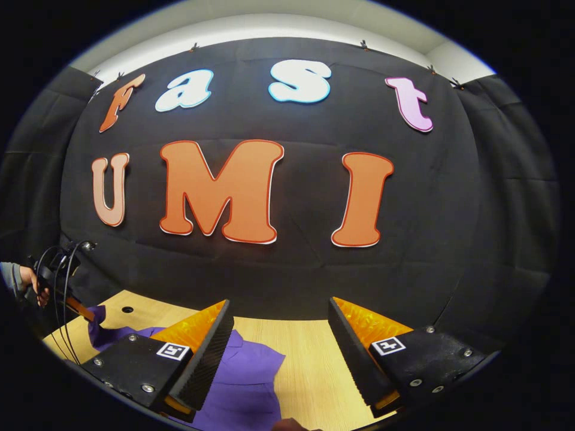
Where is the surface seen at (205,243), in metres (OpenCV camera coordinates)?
(-0.230, 0.089, 0.502)

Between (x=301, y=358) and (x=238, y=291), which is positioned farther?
(x=238, y=291)

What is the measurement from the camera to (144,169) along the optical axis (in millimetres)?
438

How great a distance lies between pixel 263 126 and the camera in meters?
0.45

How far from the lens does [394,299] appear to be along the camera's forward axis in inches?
23.89

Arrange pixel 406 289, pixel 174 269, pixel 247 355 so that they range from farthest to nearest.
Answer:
pixel 406 289
pixel 174 269
pixel 247 355

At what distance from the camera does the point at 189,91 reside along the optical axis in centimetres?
41.9

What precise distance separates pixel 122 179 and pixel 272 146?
49.2cm

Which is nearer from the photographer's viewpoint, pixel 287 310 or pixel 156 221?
pixel 156 221

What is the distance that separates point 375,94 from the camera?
43.7cm

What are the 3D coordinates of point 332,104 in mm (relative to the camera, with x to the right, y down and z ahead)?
(130, -351, 442)

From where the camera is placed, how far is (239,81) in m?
0.42

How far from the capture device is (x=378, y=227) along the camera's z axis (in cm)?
52.8

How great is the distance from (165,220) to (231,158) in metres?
0.28

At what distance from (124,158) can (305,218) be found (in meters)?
0.61

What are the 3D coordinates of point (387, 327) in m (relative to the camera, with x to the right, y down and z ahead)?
(0.061, 0.074, 0.084)

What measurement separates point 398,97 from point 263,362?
100.4cm

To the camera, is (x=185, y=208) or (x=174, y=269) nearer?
(x=185, y=208)

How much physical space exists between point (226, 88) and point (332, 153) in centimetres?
37.9

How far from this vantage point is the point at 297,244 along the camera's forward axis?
522 mm

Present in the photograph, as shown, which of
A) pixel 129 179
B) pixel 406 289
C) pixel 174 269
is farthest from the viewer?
pixel 406 289

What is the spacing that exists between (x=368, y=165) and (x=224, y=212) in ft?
1.36

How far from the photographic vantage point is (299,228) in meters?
0.51
